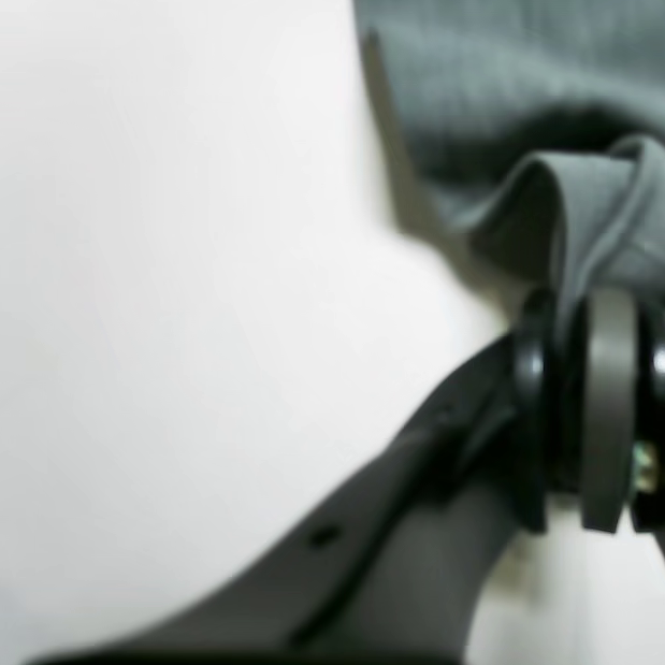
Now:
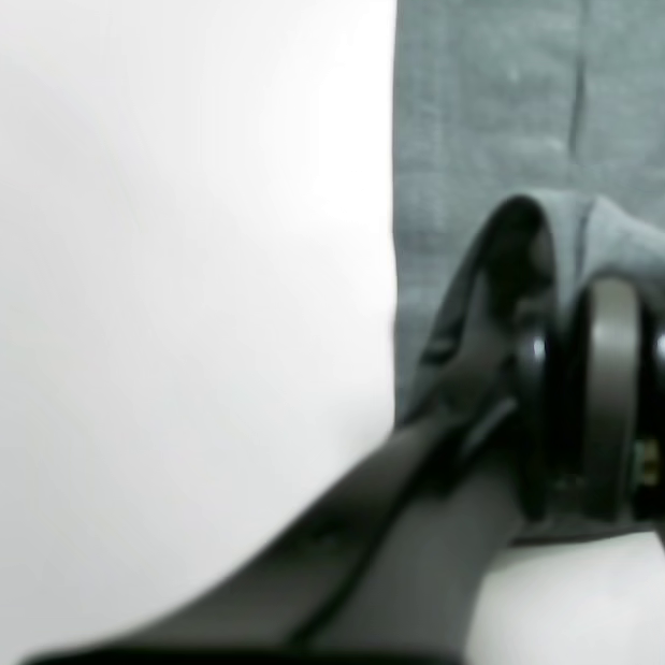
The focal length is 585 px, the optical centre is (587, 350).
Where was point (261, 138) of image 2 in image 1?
out of view
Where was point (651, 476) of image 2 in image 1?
on the gripper
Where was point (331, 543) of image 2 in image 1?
on the gripper
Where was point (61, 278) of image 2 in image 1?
out of view
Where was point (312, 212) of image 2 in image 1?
out of view
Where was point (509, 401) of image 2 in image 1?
on the gripper
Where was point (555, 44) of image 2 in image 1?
out of view
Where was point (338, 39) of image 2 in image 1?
out of view
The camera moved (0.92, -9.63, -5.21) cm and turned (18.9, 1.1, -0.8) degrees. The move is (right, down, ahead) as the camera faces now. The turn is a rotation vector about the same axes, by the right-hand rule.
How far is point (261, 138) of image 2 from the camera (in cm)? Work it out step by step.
In image 1: out of view, so can't triangulate
Estimated depth ≈ 20.0 cm
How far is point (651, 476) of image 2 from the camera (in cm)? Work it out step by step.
In image 1: it moves with the camera, so can't triangulate
Estimated depth ≈ 10.2 cm
